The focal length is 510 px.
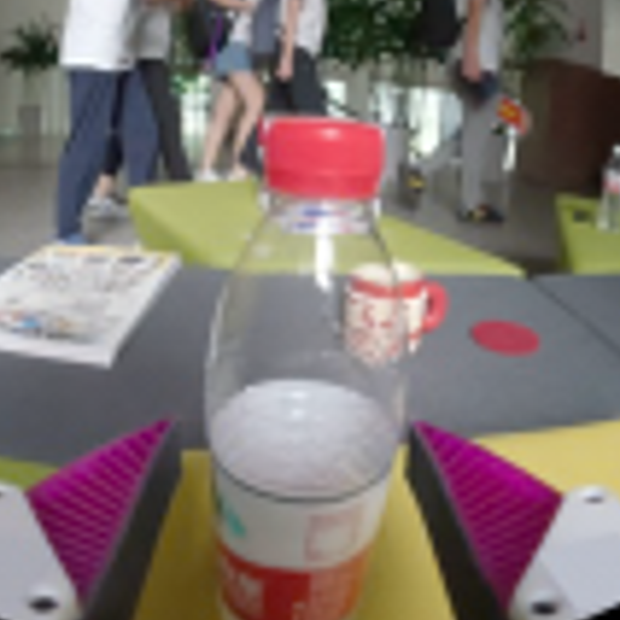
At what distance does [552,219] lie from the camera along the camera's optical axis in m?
3.08

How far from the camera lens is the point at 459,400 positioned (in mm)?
496

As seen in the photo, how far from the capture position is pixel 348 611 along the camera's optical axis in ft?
0.63

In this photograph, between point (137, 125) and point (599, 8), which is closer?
point (137, 125)

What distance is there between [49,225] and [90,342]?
2.14 meters

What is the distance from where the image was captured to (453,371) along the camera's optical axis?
550mm

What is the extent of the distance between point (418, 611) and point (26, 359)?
456 millimetres

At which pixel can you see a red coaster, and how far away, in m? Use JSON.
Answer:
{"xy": [505, 336], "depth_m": 0.626}

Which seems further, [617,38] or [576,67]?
[617,38]

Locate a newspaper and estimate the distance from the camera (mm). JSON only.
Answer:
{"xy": [61, 301], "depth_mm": 600}

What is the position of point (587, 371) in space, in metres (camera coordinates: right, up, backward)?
(0.333, -0.085, -0.551)

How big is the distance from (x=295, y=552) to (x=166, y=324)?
0.49 meters

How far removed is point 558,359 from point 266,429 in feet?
1.77

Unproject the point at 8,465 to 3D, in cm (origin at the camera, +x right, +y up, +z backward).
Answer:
(-23.4, -13.3, -34.1)

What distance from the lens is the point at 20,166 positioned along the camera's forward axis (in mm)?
3739

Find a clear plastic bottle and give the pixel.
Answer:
(307, 400)

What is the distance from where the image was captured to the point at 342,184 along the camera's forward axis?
12.7 cm

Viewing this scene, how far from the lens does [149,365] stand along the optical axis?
51.8 centimetres

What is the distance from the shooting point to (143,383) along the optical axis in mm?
488

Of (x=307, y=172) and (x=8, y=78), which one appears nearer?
(x=307, y=172)
